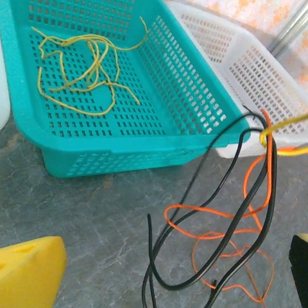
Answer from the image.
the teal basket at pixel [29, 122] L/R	Left
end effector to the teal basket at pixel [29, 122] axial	10.1cm
